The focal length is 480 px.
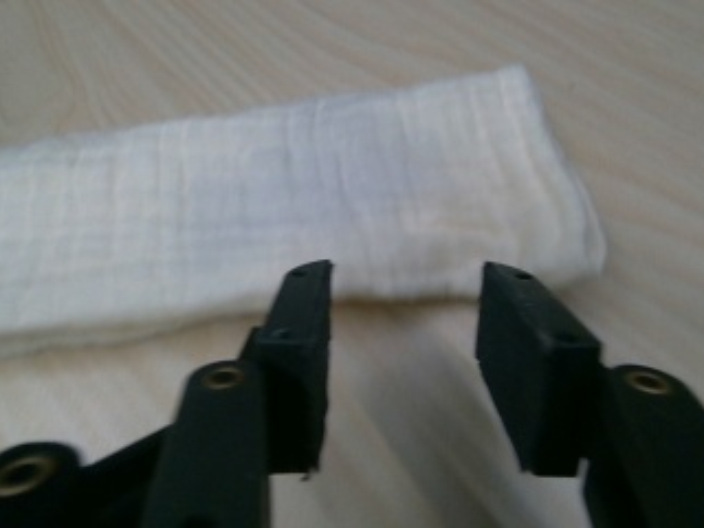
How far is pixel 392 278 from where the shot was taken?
0.443 ft

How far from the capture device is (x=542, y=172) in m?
0.15

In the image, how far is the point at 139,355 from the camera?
13.2 cm

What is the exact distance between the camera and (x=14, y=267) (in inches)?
5.85

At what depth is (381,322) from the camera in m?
0.13

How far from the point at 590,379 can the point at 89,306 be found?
13.3cm

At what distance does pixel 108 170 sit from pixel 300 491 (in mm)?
123

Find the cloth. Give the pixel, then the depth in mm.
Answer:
(223, 207), 152 mm

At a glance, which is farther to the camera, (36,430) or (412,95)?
(412,95)

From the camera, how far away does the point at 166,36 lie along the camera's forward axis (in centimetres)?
19.5

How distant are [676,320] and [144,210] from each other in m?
0.16

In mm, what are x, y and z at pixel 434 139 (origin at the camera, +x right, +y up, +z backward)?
(27, 41, -157)

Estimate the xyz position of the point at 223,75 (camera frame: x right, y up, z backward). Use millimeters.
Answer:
(-49, 71, -181)

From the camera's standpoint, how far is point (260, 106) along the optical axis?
0.17 meters

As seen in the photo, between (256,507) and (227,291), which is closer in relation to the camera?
(256,507)

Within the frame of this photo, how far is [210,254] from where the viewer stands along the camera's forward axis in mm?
145

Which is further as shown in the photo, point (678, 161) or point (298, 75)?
point (298, 75)

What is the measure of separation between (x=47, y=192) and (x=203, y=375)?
0.13m
